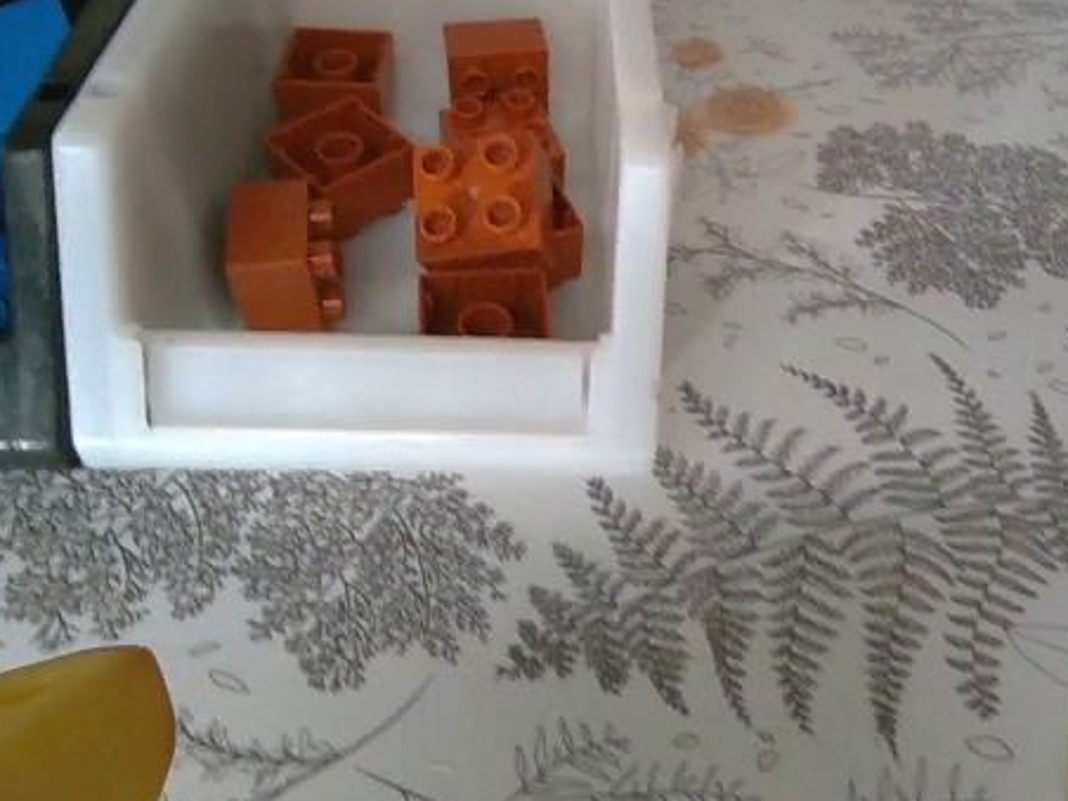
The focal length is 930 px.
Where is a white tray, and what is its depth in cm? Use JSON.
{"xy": [362, 391], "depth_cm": 19.2}
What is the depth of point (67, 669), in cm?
8.3
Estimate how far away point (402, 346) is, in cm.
19.2
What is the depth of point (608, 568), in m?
0.21
